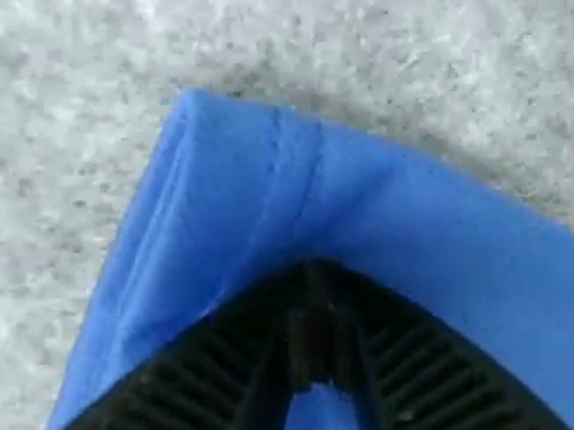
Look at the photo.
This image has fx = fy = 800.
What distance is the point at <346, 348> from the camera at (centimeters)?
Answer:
11.9 cm.
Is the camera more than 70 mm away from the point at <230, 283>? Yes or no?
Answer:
Yes.
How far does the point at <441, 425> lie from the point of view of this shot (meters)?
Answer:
0.094 m.
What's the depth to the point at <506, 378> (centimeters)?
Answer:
10.0 cm.
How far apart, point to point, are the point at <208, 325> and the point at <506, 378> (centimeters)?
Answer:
4.2 cm.
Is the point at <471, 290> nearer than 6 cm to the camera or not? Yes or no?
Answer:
No.
